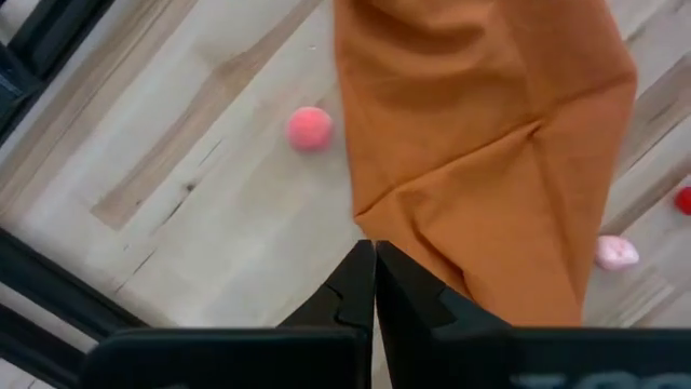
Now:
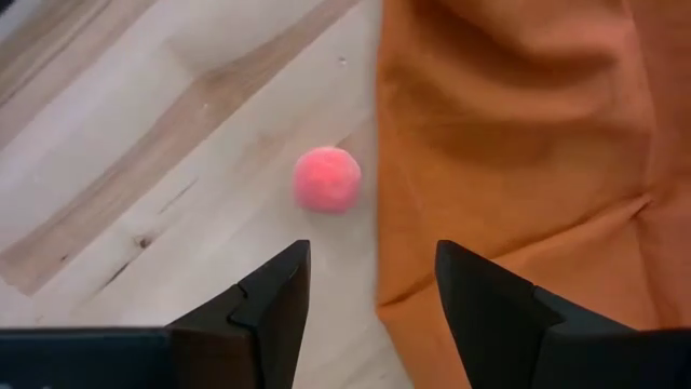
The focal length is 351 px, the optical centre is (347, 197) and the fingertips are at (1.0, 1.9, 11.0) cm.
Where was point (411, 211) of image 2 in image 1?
[370, 145]
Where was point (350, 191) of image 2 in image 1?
[327, 135]
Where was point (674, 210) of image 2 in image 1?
[556, 129]
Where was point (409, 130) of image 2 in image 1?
[362, 89]
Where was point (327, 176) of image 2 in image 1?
[310, 127]
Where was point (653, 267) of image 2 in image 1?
[546, 170]
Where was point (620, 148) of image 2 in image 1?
[508, 88]
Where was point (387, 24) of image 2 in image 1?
[338, 18]
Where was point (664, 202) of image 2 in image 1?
[549, 124]
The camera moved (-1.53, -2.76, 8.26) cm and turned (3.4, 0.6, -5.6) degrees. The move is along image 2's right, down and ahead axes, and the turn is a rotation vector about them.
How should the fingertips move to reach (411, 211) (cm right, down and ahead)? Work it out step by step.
Match in image 1: (370, 145)
Lens distortion: small
Corrected for the turn = (370, 145) rotated by (-3.4, -0.6, 5.6) degrees = (370, 168)
Shift in y = 168 - 211 = -43 px
Pixels from centre = 168 - 197 = -29 px
Depth = (focal length * move down - pixels from centre * move ahead) / shift = (351 * (-2.76) - (-29) * 8.26) / (-43) = (-968.76 - (-239.54)) / (-43) = -729.22 / (-43) = 17.0 cm
Right of the camera = (x - centre x) * depth / focal length = (411 - 347) * 17.0 / 351 = 3.1 cm
Down from the camera = (y - centre y) * depth / focal length = (211 - 197) * 17.0 / 351 = 0.7 cm
Offset = (right, down, depth) - fingertips = (3.1, 0.7, 17.0) - (1.0, 1.9, 11.0) = (2.1, -1.2, 6.0) cm
Between the fingers? no
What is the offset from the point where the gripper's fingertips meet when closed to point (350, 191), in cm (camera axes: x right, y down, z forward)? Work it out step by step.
Match in image 1: (327, 135)
Lens distortion: small
Corrected for the turn = (327, 135) rotated by (-3.4, -0.6, 5.6) degrees = (329, 154)
Shift in y = 154 - 191 = -37 px
Pixels from centre = 154 - 197 = -43 px
Depth = (focal length * move down - pixels from centre * move ahead) / shift = (351 * (-2.76) - (-43) * 8.26) / (-37) = (-968.76 - (-355.18)) / (-37) = -613.58 / (-37) = 16.6 cm
Right of the camera = (x - centre x) * depth / focal length = (350 - 347) * 16.6 / 351 = 0.1 cm
Down from the camera = (y - centre y) * depth / focal length = (191 - 197) * 16.6 / 351 = -0.3 cm
Offset = (right, down, depth) - fingertips = (0.1, -0.3, 16.6) - (1.0, 1.9, 11.0) = (-0.9, -2.2, 5.6) cm
Between the fingers? no
